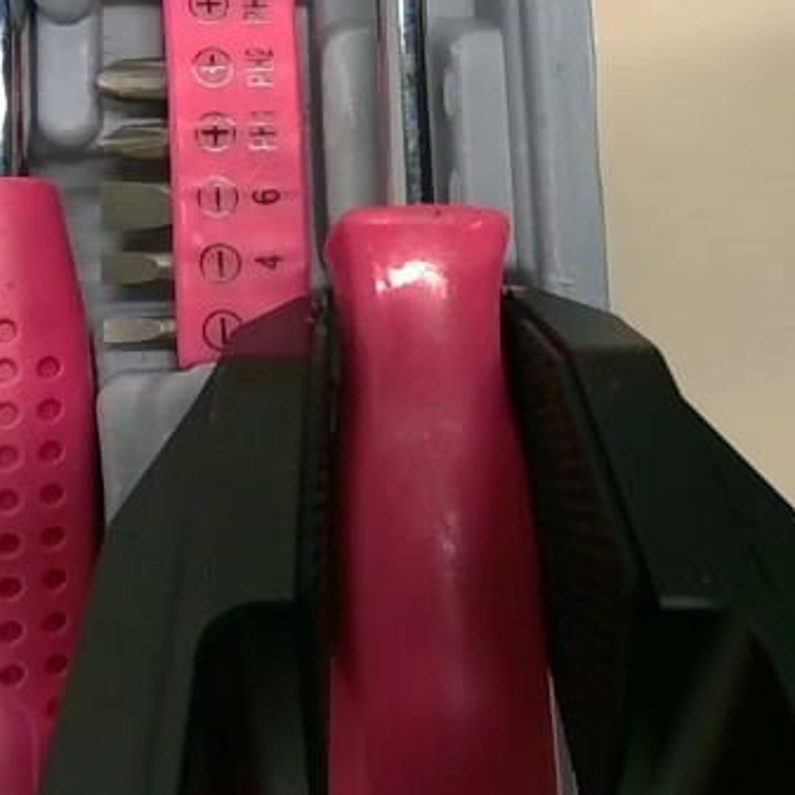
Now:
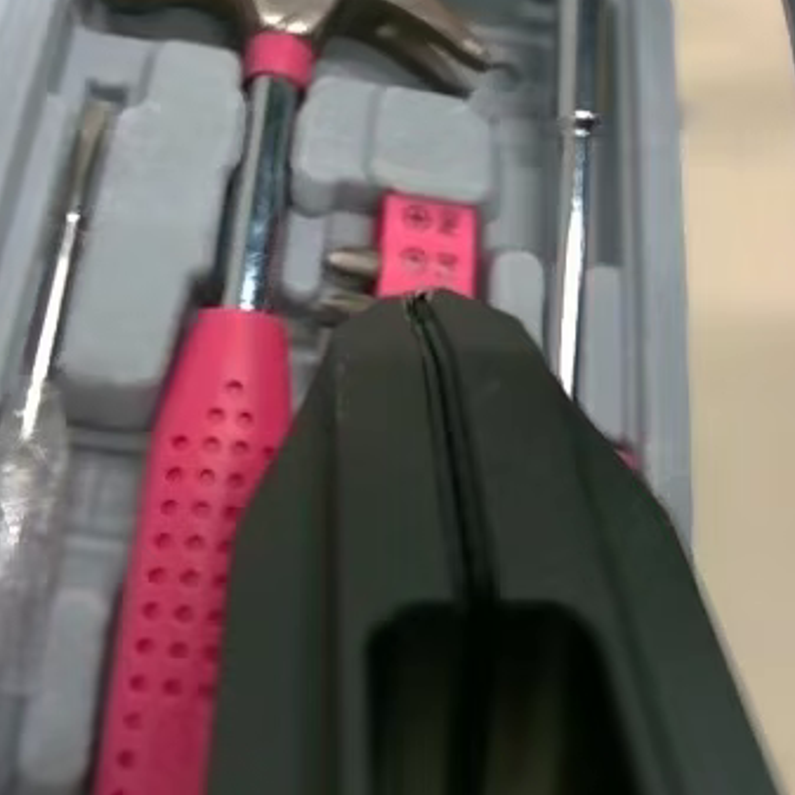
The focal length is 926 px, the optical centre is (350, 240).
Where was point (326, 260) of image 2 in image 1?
[97, 84]
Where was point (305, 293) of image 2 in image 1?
[75, 131]
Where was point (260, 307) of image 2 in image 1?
[10, 167]
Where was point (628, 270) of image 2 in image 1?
[513, 30]
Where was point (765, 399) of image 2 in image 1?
[711, 169]
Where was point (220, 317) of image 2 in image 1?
out of view
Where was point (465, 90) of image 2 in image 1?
out of view
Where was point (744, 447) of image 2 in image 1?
[686, 235]
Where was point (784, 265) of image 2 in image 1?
out of view
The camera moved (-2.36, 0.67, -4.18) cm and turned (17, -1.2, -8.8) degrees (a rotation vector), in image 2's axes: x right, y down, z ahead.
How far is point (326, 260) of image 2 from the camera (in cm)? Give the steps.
In image 1: (97, 84)
Lens distortion: small
Without the rotation = (97, 84) rotated by (-17, 1.2, 8.8) degrees = (126, 325)
Shift in x = 126 - 326 = -200 px
Pixels from centre = 126 - 350 = -224 px
Depth = (focal length · move right - pixels from centre · move ahead) / shift = (926 · (-2.36) - (-224) · (-4.18)) / (-200) = (-2185.36 - 936.32) / (-200) = -3121.68 / (-200) = 15.6 cm
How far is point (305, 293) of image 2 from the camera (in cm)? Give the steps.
In image 1: (75, 131)
Lens distortion: small
Without the rotation = (75, 131) rotated by (-17, 1.2, 8.8) degrees = (94, 367)
Shift in x = 94 - 305 = -211 px
Pixels from centre = 94 - 350 = -256 px
Depth = (focal length · move right - pixels from centre · move ahead) / shift = (926 · (-2.36) - (-256) · (-4.18)) / (-211) = (-2185.36 - 1070.08) / (-211) = -3255.44 / (-211) = 15.4 cm
